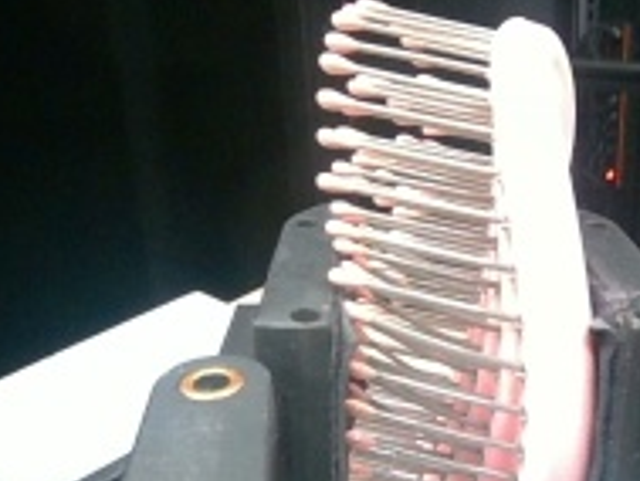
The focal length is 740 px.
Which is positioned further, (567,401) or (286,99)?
(286,99)

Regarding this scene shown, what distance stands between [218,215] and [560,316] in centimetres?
138.6

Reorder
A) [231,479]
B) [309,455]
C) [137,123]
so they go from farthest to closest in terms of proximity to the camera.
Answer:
[137,123] → [309,455] → [231,479]

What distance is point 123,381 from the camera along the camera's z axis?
49.2cm

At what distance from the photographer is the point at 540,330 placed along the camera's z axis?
0.079 metres

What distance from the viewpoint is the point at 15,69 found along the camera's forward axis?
111.6 cm

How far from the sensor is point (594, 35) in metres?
1.691

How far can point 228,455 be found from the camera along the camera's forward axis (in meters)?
0.062

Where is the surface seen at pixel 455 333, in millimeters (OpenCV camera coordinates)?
(17, 11, 89)

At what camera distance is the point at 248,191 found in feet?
4.848

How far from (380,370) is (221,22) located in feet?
4.375

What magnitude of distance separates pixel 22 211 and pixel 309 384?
1.196 m

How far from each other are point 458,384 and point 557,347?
0.014 m

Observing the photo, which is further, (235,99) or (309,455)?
(235,99)

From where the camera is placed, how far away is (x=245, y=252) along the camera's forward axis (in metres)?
1.511

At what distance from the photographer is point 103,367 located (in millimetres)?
509

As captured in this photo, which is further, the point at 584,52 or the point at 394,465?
the point at 584,52

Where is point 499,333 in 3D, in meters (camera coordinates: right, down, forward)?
(0.021, 0.011, 0.086)

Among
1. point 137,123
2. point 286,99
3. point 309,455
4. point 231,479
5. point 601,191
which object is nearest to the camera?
point 231,479

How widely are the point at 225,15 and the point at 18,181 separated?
0.466 metres

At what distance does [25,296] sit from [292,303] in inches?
48.45

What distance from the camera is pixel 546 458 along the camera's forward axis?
7.8cm

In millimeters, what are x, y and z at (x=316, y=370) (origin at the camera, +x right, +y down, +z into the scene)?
(0, 14, 77)
